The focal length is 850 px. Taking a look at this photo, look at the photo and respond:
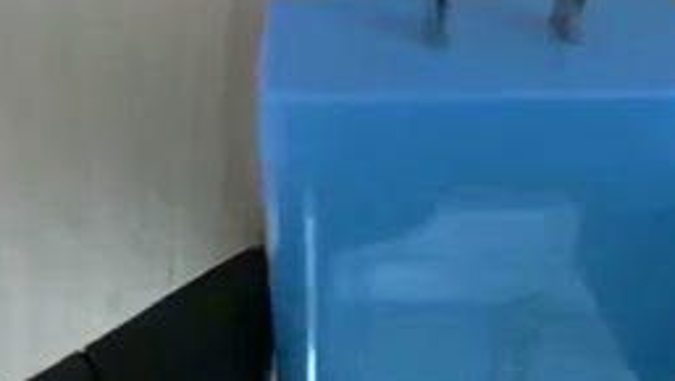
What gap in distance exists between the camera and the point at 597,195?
0.077m

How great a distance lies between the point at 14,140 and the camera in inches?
3.78

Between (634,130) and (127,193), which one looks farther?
(127,193)

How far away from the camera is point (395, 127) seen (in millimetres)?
74

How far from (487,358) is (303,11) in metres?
0.040

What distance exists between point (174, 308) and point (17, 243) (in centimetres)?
2.7

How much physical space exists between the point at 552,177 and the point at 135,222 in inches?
1.98

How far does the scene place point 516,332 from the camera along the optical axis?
8.6 centimetres

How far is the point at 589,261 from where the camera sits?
0.266ft

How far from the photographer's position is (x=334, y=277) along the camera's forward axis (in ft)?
0.271

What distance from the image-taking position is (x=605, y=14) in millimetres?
85

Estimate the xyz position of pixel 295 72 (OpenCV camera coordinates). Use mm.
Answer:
(-4, -11, 76)

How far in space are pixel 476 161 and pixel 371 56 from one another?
0.045ft

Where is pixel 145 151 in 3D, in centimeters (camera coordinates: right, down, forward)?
(-2.2, -0.5, 9.7)

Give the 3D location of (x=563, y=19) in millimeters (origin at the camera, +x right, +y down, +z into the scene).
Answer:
(22, -17, 81)

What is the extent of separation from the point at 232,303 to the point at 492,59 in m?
0.036

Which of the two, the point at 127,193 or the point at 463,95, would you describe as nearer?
the point at 463,95

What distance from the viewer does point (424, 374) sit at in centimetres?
8.9

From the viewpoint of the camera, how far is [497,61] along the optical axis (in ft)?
0.253
